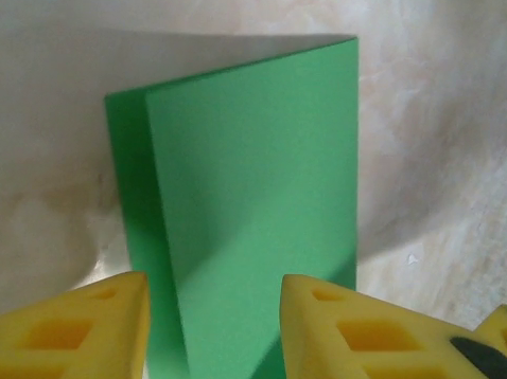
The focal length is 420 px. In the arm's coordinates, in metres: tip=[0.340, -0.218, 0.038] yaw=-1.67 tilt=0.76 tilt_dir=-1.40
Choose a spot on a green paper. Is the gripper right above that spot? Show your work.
Green paper: at (235, 159)
Spot straight below the gripper: (192, 279)
Gap right in the image ≈ 0.017 m
Gap up in the image ≈ 0.026 m
Image right, in the arm's axes = (cos(yaw), sin(yaw)) = (cos(-1.67), sin(-1.67)) = (-0.099, -0.995)
Image up, in the arm's axes = (-sin(yaw), cos(yaw)) = (0.995, -0.099)
Move = gap right · image right + gap up · image up = 0.017 · (-0.099, -0.995) + 0.026 · (0.995, -0.099) = (0.024, -0.019) m
New position = tip + move = (0.340, -0.218) + (0.024, -0.019) = (0.364, -0.237) m
Length of the move = √(0.024² + (-0.019)²) = 0.031 m
Lined up (within 0.02 m)? 0.031 ≥ 0.02, so no
